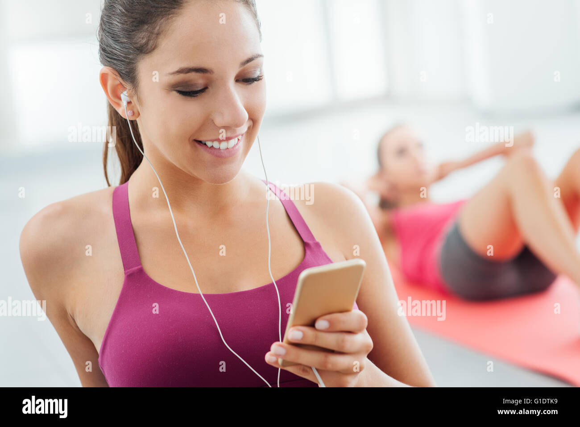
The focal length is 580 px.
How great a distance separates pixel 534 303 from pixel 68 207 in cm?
188

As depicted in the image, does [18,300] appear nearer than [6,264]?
Yes

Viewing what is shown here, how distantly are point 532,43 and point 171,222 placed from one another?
629cm

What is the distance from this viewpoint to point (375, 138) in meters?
6.43

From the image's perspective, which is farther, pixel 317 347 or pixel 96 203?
pixel 96 203

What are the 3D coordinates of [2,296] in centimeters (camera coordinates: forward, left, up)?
(268, 132, -38)

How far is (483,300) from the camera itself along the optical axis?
238 cm

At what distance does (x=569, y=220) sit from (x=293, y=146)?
4213 millimetres

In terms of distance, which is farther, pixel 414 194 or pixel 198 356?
pixel 414 194

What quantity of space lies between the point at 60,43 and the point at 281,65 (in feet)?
9.53

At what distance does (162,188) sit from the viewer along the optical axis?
1.03m

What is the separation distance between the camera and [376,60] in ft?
28.6

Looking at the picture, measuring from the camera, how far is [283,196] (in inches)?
41.8

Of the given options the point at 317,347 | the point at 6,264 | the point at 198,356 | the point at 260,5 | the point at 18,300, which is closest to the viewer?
the point at 317,347

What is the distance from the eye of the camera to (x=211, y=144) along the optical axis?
35.1 inches

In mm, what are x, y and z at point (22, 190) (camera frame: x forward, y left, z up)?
(5016, 2304, 200)

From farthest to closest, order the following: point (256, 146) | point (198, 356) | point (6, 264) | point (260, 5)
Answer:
point (260, 5) > point (256, 146) > point (6, 264) > point (198, 356)

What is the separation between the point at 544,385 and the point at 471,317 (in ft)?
1.76

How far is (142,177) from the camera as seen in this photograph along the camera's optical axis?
1.05 metres

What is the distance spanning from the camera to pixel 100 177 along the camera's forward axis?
17.7 feet

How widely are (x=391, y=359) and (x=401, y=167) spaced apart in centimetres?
199

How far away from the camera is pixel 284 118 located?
26.6 ft

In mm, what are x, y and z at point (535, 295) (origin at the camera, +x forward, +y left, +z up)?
(2338, -986, -328)
